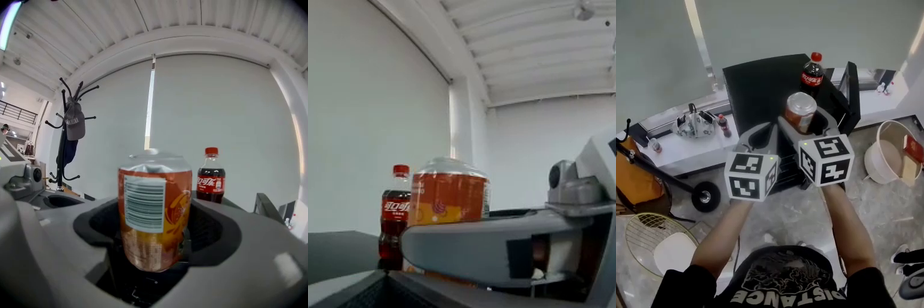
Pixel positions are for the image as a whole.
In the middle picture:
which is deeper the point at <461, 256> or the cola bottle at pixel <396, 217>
The cola bottle at pixel <396, 217>.
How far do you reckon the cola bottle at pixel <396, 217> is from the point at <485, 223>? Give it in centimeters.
19.2 centimeters.
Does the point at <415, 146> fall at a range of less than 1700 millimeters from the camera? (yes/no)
Yes.
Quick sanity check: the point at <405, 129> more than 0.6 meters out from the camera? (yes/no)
Yes.
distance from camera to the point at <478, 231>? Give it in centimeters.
8.2 centimeters.
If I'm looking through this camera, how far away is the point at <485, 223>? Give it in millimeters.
93 millimeters.
